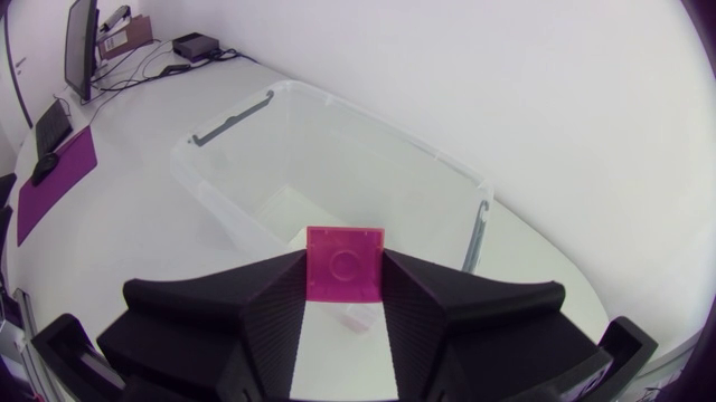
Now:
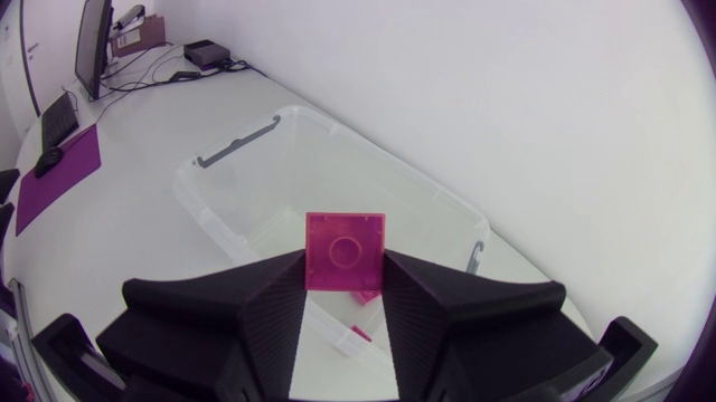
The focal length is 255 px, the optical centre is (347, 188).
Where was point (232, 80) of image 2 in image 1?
[223, 69]
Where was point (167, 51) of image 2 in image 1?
[155, 48]
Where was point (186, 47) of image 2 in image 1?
[174, 42]
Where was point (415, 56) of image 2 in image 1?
[405, 28]
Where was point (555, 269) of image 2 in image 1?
[560, 236]
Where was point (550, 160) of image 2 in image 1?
[548, 124]
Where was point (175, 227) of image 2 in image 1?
[175, 215]
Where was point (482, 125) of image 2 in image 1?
[477, 93]
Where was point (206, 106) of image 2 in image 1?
[199, 96]
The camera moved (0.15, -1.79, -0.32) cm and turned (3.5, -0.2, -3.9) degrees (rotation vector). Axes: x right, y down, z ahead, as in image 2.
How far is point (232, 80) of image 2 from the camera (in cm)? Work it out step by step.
Same point in image 1: (223, 69)
Lens distortion: too large to triangulate
Depth by eye ≈ 69.5 cm
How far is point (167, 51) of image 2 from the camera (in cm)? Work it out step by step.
Same point in image 1: (155, 48)
Lens distortion: too large to triangulate
Depth by eye ≈ 84.7 cm
